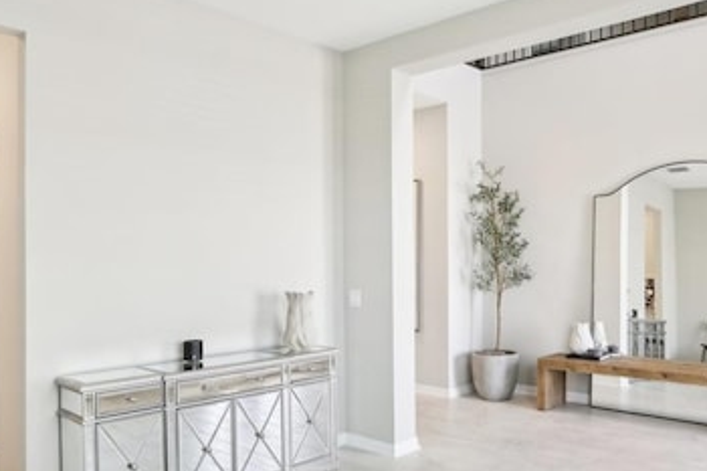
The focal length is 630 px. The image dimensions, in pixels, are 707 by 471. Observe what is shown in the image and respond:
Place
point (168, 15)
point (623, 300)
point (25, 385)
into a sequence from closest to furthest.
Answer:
point (25, 385), point (168, 15), point (623, 300)

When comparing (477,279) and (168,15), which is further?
(477,279)

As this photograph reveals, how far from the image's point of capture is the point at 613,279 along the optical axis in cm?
570

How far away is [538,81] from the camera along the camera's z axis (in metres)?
6.36

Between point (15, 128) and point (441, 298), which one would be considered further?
point (441, 298)

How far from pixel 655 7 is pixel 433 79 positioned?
3074 mm

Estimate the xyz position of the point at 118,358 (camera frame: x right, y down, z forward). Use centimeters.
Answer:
(-130, 70, 364)

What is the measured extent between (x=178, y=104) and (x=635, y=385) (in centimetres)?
440

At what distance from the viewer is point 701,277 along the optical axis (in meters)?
5.11

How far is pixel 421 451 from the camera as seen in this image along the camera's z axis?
451 centimetres

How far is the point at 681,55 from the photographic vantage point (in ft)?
17.4

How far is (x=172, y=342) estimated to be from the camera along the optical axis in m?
3.90

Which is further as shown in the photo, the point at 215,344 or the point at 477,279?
the point at 477,279

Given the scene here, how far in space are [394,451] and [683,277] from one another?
2983 mm

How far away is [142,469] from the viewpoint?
3.29m

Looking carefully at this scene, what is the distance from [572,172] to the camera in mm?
6049

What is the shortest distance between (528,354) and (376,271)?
257cm

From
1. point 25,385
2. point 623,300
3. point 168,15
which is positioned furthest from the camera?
point 623,300

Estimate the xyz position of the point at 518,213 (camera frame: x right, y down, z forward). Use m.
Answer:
(1.74, -0.23, 6.40)

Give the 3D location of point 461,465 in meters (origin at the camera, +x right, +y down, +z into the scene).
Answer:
(0.75, 1.58, 4.15)

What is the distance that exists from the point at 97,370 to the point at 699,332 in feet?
15.2

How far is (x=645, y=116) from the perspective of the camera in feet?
18.1

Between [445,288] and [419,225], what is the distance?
2.45ft
